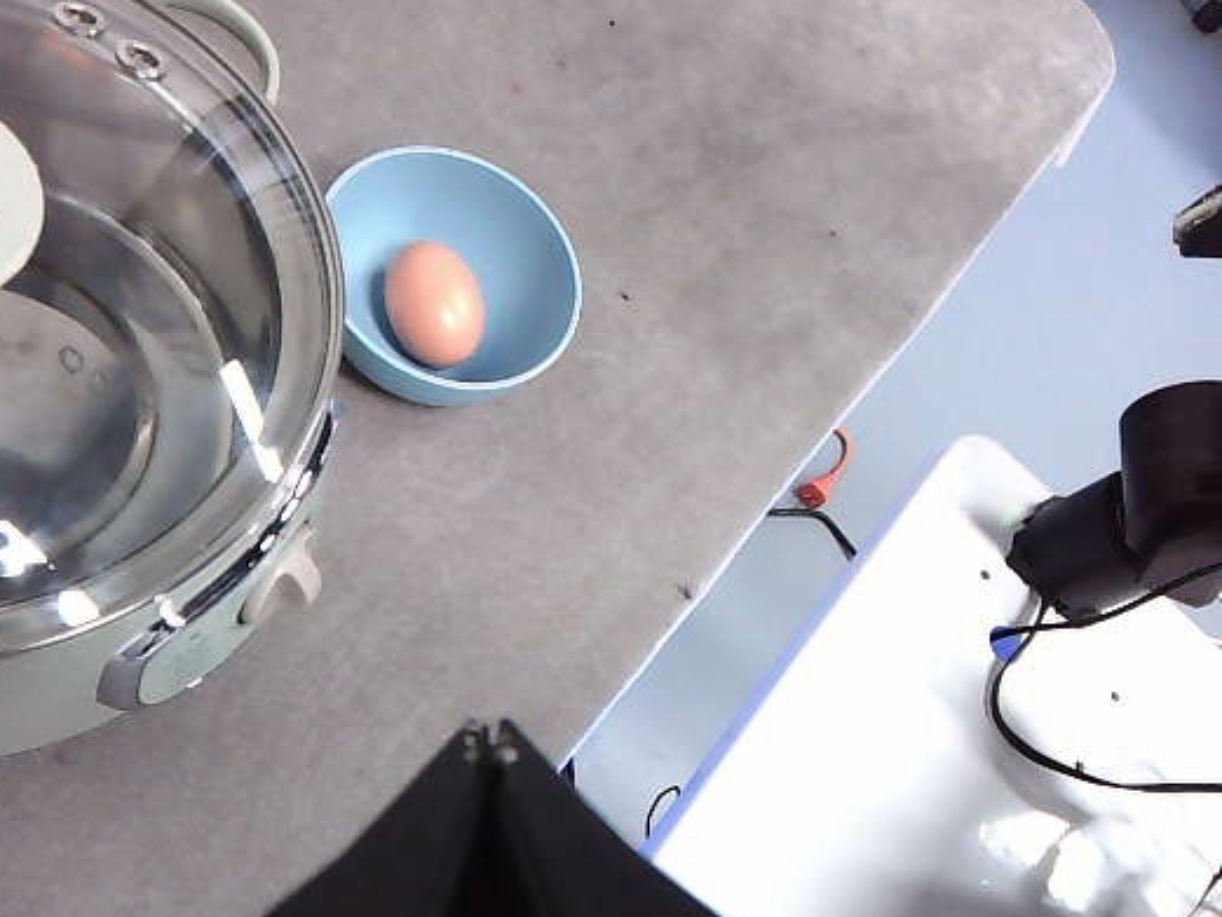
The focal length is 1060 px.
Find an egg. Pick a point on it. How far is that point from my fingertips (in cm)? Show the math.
Where the fingertips would meet: pixel (488, 755), depth ≈ 13.3 cm
Egg: pixel (437, 303), depth ≈ 46.9 cm
Ahead = object depth - fingertip depth = 46.9 - 13.3 = 33.6 cm
Right of the fingertips ≈ -2.3 cm
Down from the fingertips ≈ -13.2 cm
Distance = √(ahead² + right² + down²) = √(33.6² + (-2.3)² + (-13.2)²) = 36.2 cm
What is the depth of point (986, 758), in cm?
51.2
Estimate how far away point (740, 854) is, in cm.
45.8
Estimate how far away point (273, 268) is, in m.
0.352
